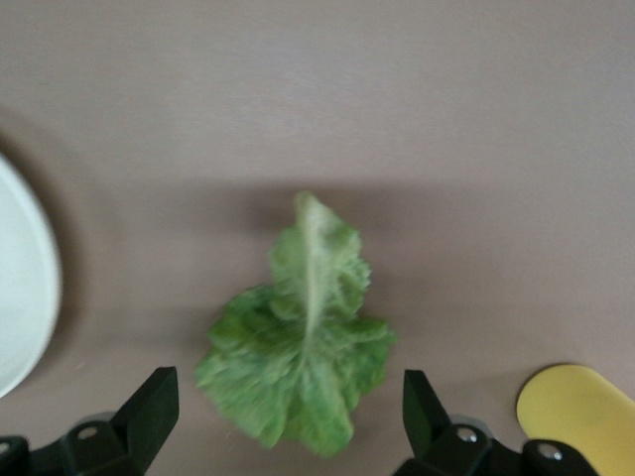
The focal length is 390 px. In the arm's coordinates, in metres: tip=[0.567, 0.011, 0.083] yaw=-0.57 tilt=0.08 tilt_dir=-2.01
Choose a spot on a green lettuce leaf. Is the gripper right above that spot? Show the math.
Green lettuce leaf: pixel (304, 336)
Going straight down, the gripper lands at: (299, 312)
Error right in the picture ~ 0.002 m
Error up in the picture ~ -0.016 m
Picture right, in the arm's axes = (cos(yaw), sin(yaw)) = (cos(-0.57), sin(-0.57)) = (0.842, -0.540)
Picture up, in the arm's axes = (-sin(yaw), cos(yaw)) = (0.540, 0.842)
Move = error right * picture right + error up * picture up = 0.002 * (0.842, -0.540) + (-0.016) * (0.540, 0.842) = (-0.007, -0.015) m
New position = tip + move = (0.567, 0.011) + (-0.007, -0.015) = (0.560, -0.004) m
Length of the move = sqrt((-0.007)**2 + (-0.015)**2) = 0.017 m
Lined up (within 0.02 m)? 0.017 < 0.02, so yes
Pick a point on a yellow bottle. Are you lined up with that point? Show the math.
Yellow bottle: pixel (579, 407)
Going straight down, the gripper lands at: (299, 312)
Error right in the picture ~ 0.167 m
Error up in the picture ~ -0.055 m
Picture right, in the arm's axes = (cos(yaw), sin(yaw)) = (cos(-0.57), sin(-0.57)) = (0.842, -0.540)
Picture up, in the arm's axes = (-sin(yaw), cos(yaw)) = (0.540, 0.842)
Move = error right * picture right + error up * picture up = 0.167 * (0.842, -0.540) + (-0.055) * (0.540, 0.842) = (0.111, -0.136) m
New position = tip + move = (0.567, 0.011) + (0.111, -0.136) = (0.678, -0.125) m
Length of the move = sqrt(0.111**2 + (-0.136)**2) = 0.176 m
Lined up (within 0.02 m)? 0.176 >= 0.02, so no
